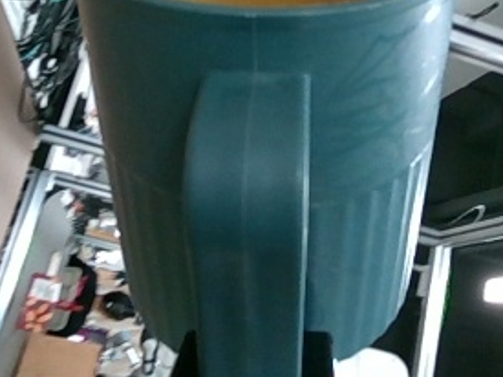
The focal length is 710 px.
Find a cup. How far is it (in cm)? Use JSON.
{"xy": [266, 21], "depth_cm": 10.4}
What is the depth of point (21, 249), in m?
2.187
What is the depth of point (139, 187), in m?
0.131
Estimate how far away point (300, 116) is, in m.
0.105
